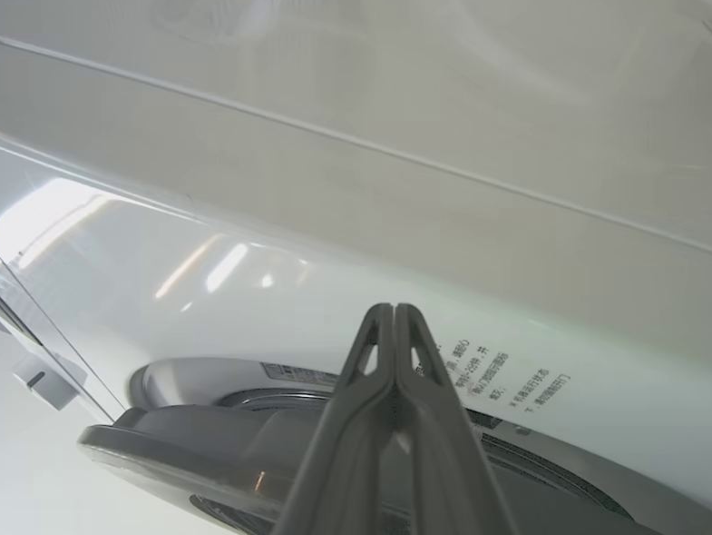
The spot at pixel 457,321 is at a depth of 6 in.
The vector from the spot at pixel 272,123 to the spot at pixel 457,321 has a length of 4 in.
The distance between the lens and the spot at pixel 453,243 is 6 in.
